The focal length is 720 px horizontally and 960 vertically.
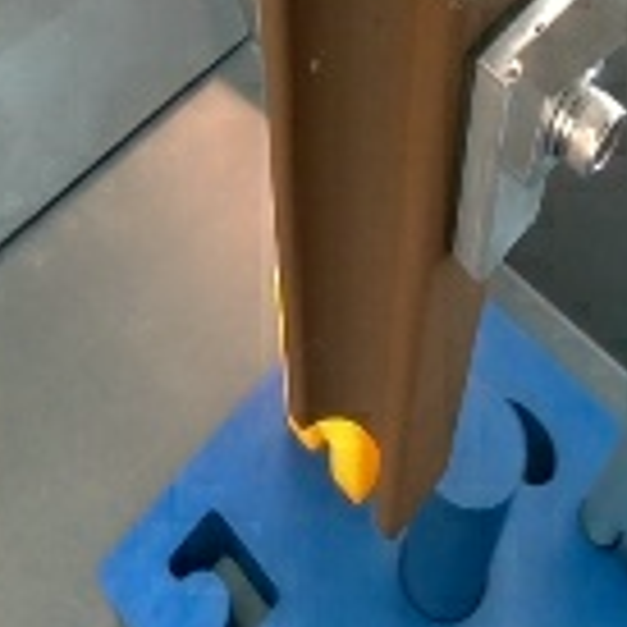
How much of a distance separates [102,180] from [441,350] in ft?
1.37

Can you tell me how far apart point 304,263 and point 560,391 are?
25.3 cm

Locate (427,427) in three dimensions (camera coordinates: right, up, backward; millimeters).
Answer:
(30, -22, -187)

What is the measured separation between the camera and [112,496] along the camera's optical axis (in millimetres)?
427

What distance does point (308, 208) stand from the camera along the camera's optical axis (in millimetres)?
168

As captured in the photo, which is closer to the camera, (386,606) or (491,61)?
(491,61)

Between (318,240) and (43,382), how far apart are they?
1.106ft

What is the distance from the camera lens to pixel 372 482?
0.35 m

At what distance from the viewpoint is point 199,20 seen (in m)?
0.57

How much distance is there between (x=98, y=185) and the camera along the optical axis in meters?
0.53

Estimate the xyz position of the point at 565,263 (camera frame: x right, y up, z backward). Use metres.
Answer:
(0.162, 0.024, -0.450)

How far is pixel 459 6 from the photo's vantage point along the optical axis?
0.338 feet

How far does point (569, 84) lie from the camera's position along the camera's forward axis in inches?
4.15

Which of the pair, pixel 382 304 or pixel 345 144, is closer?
pixel 345 144

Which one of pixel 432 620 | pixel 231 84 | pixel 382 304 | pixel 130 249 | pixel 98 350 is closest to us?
pixel 382 304

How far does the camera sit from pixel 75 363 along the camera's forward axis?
465 millimetres

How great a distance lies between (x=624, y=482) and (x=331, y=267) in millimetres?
201

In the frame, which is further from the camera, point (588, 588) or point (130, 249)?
point (130, 249)

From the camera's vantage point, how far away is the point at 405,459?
0.617ft

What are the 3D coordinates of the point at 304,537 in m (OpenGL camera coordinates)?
(-0.004, -0.083, -0.358)

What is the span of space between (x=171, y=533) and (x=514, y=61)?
29.7cm

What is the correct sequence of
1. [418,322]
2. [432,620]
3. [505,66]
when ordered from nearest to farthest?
1. [505,66]
2. [418,322]
3. [432,620]

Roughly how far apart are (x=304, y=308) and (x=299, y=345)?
0.038 ft
